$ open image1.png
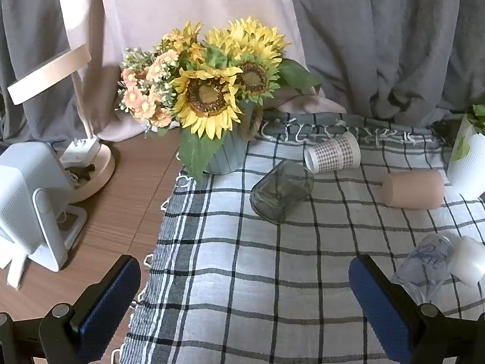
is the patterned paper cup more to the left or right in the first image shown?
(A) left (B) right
(B) right

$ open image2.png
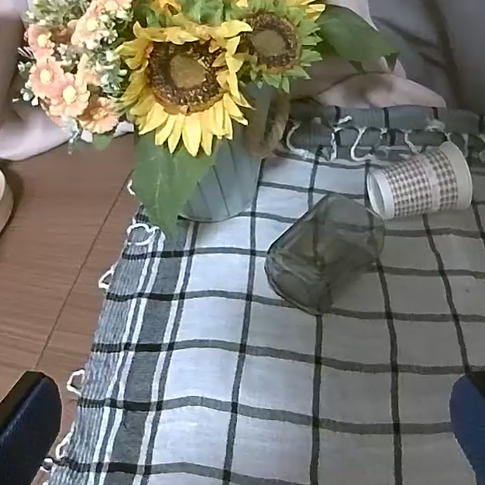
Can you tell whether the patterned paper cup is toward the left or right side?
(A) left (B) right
(B) right

